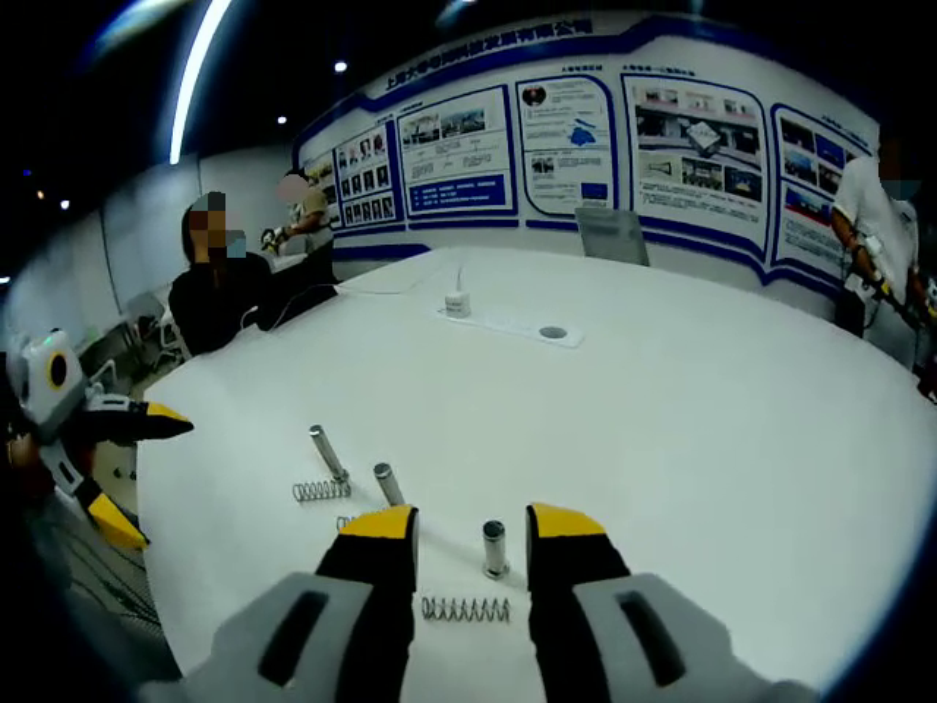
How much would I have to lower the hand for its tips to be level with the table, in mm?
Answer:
The tips are 84 millimeters up.
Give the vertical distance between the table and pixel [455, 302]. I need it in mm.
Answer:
It's 32 millimeters up.
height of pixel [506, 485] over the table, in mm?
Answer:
Its height is 0 millimeters.
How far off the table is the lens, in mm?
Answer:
It's 201 millimeters up.
